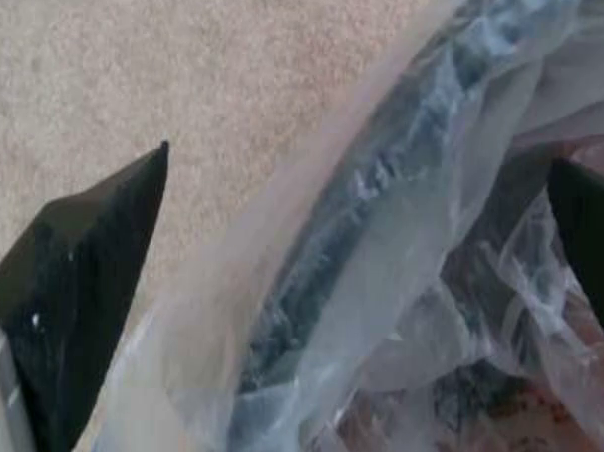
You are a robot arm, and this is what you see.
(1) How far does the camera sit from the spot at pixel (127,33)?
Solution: 31.8 centimetres.
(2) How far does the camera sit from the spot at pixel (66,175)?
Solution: 33.2 centimetres.
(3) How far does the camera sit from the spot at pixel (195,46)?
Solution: 32.1 centimetres.
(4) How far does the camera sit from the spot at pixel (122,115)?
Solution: 32.7 centimetres.
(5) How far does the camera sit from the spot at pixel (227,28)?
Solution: 32.0 centimetres.
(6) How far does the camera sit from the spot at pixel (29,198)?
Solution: 33.5 centimetres.
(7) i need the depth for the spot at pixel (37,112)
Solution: 32.5 centimetres.
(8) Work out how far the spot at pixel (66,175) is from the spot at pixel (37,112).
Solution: 3.7 centimetres.
